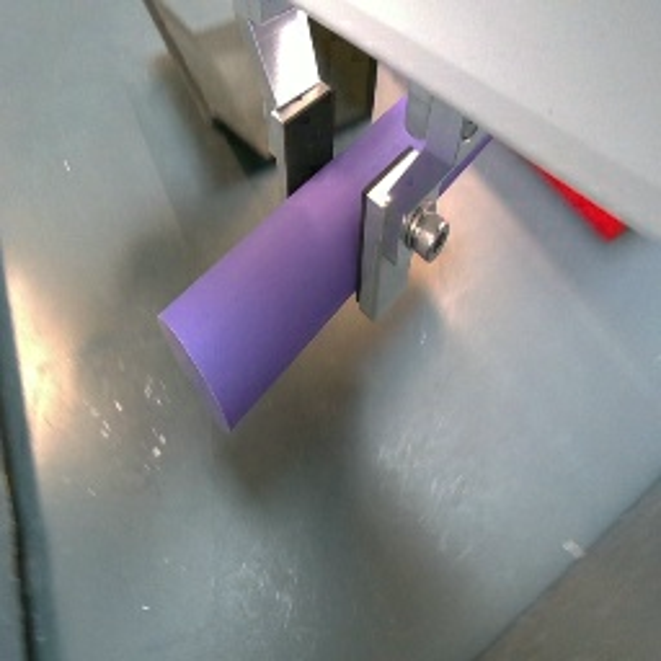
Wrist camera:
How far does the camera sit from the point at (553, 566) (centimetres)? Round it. 15 centimeters
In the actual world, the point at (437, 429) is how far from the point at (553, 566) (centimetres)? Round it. 6 centimeters
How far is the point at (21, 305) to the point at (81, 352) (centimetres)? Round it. 4 centimeters
